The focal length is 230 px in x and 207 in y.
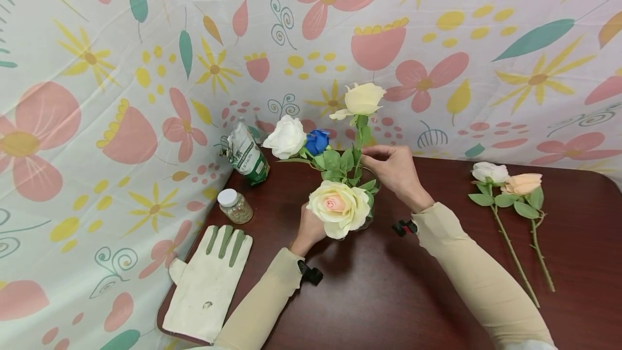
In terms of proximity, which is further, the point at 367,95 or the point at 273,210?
the point at 273,210

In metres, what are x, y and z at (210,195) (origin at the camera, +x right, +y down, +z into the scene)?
(-0.247, 0.059, 0.616)

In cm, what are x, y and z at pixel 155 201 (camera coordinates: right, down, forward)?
(-27.4, 5.4, 43.0)

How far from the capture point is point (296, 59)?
460 millimetres

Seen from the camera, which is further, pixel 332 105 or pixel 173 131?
pixel 332 105

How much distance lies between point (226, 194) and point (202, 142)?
14.4 centimetres

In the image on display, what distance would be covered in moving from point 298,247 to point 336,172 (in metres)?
0.190

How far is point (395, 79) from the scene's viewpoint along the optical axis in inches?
17.97

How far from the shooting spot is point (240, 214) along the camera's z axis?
0.573 meters

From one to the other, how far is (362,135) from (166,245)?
485 mm

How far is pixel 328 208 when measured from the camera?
30.9cm

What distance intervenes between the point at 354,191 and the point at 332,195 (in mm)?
35

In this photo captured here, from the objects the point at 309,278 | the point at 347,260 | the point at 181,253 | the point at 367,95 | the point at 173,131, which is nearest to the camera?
the point at 367,95

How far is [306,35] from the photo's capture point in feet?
1.338

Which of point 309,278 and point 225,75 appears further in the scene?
point 225,75

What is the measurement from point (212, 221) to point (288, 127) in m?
0.413

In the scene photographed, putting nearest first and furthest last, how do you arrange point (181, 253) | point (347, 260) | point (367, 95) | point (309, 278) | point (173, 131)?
point (367, 95) → point (173, 131) → point (309, 278) → point (347, 260) → point (181, 253)

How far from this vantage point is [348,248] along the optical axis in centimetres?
54.2

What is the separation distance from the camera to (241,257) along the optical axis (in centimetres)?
54.7

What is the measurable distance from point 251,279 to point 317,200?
335mm

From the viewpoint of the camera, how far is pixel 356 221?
0.304 m

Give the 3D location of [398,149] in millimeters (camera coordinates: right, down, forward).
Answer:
(169, -51, 403)

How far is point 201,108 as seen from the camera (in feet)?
1.710
